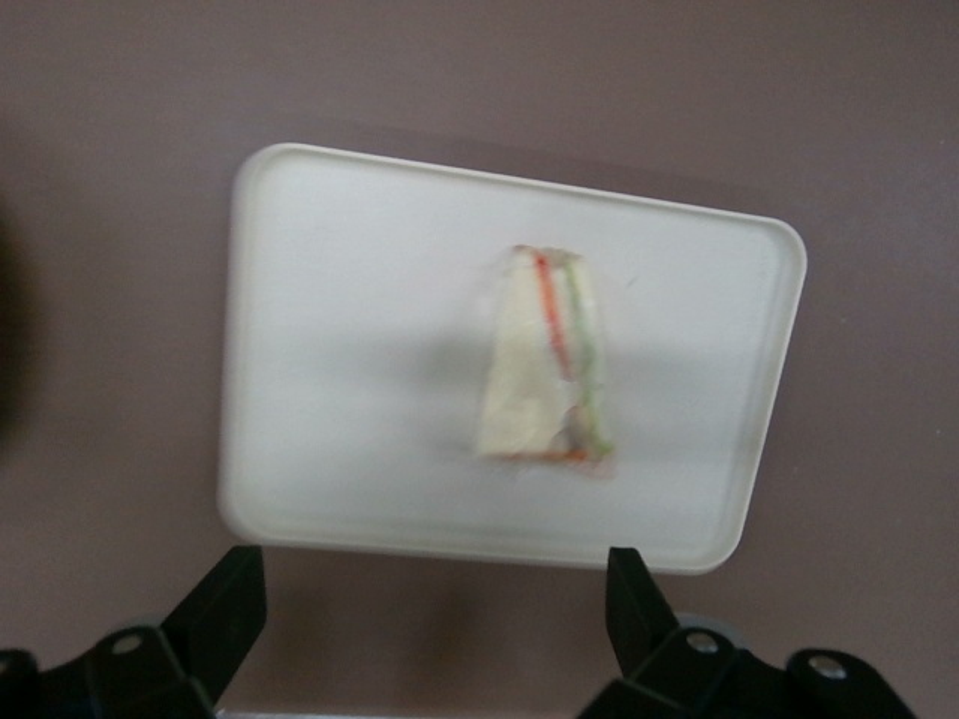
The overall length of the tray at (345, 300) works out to 38.4 centimeters.
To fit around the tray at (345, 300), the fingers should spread 26.9 centimeters.
